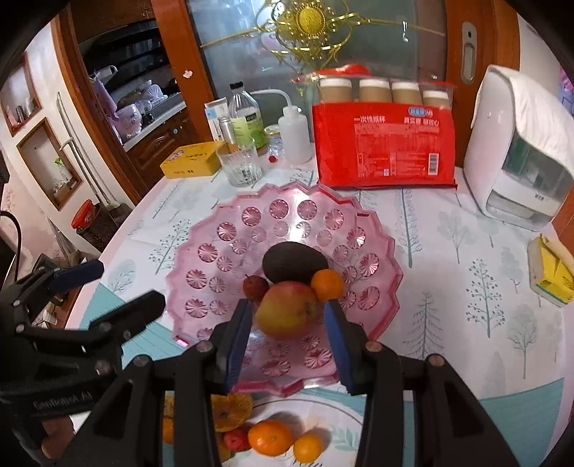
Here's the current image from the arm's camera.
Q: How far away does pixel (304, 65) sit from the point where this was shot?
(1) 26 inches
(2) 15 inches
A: 2
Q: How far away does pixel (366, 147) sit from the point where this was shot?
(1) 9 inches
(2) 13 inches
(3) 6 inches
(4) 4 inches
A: 2
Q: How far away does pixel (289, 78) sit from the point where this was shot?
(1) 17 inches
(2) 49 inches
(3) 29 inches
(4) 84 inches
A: 1
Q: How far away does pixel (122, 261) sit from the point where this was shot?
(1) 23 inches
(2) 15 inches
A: 2
